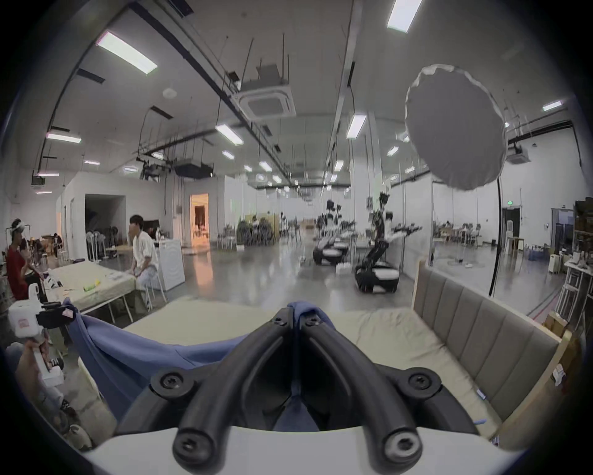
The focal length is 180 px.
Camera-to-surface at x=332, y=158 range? 25.3 ft.
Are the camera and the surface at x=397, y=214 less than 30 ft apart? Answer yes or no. Yes.
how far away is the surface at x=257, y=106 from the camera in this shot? 8.7 ft.
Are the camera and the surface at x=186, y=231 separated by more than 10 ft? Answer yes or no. Yes.
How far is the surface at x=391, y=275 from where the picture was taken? 7.9 ft.
